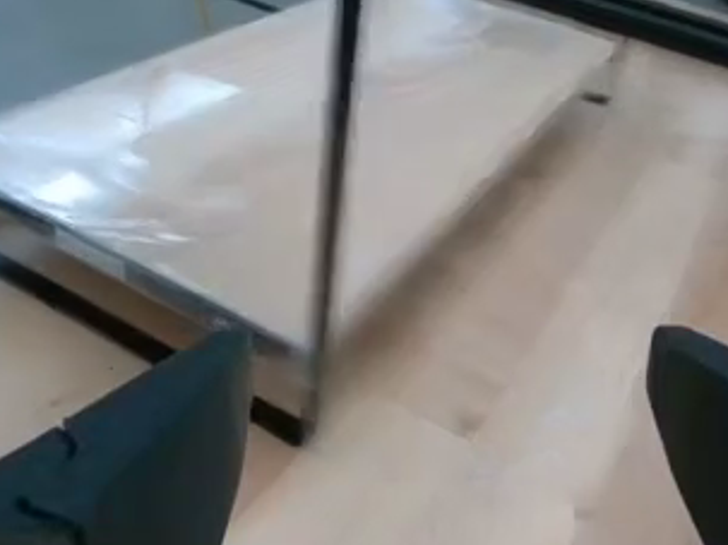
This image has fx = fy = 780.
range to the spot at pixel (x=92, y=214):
12 inches.
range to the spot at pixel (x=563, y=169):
19 inches.
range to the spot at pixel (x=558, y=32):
21 inches.
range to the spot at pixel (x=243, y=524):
10 inches.
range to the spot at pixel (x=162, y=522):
3 inches.
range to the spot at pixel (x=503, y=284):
15 inches.
